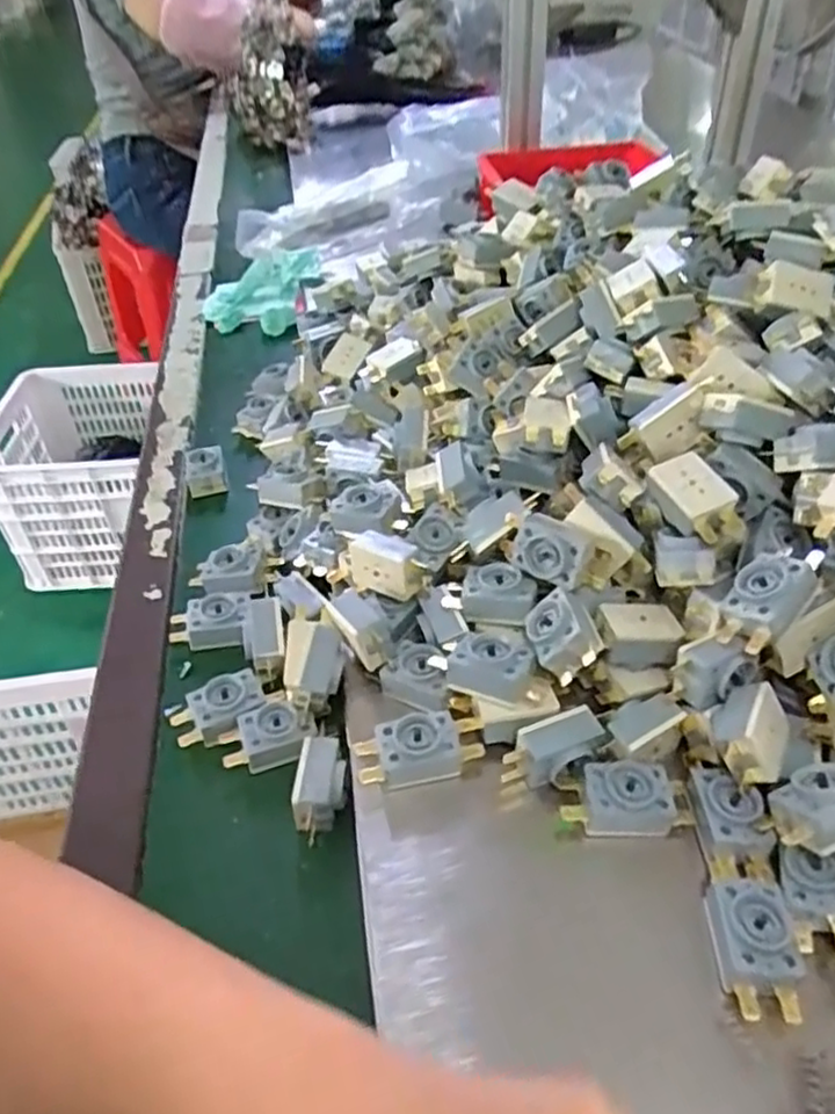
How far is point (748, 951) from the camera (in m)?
0.29
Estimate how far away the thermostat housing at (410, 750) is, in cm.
36.7
